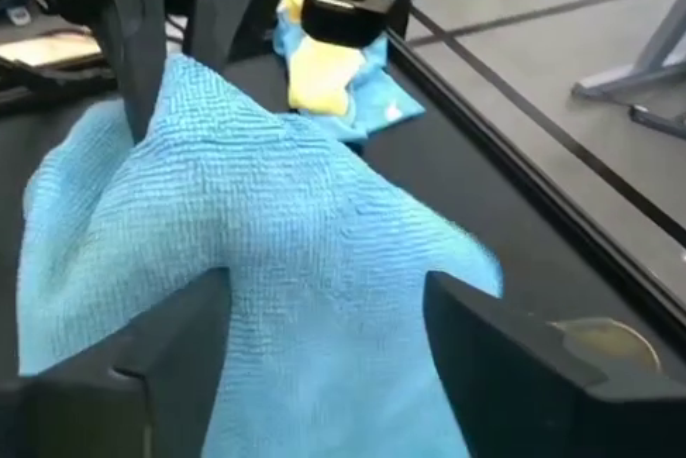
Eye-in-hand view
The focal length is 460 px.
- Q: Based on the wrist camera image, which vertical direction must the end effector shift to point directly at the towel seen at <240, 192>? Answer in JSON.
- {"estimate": "up"}
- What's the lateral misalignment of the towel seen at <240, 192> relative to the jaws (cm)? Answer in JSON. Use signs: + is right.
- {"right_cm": -2.2}
